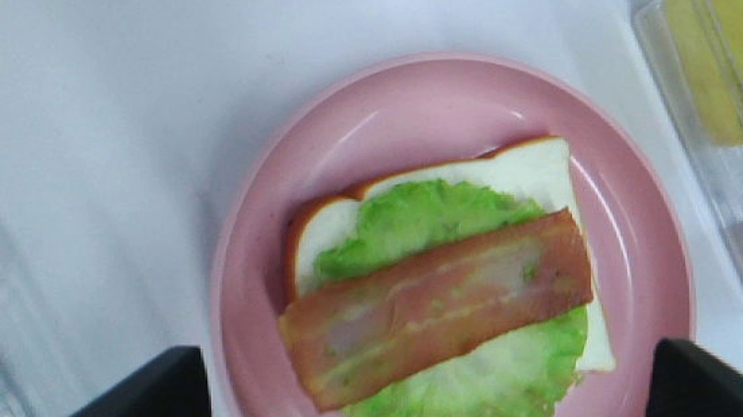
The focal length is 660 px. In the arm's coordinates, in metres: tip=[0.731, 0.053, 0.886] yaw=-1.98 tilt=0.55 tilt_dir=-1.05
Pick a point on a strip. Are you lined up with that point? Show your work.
Strip: at (369, 331)
Spot straight below the gripper: (299, 325)
Offset right in the image ≈ 0.025 m
Offset up in the image ≈ -0.002 m
Image right, in the arm's axes = (cos(yaw), sin(yaw)) = (cos(-1.98), sin(-1.98)) = (-0.398, -0.917)
Image up, in the arm's axes = (-sin(yaw), cos(yaw)) = (0.917, -0.398)
Move = offset right × image right + offset up × image up = 0.025 × (-0.398, -0.917) + (-0.002) × (0.917, -0.398) = (-0.012, -0.022) m
Goal = tip + move = (0.731, 0.053) + (-0.012, -0.022) = (0.719, 0.031) m
Length of the move = √((-0.012)² + (-0.022)²) = 0.025 m
Lined up (within 0.02 m)? 0.025 ≥ 0.02, so no
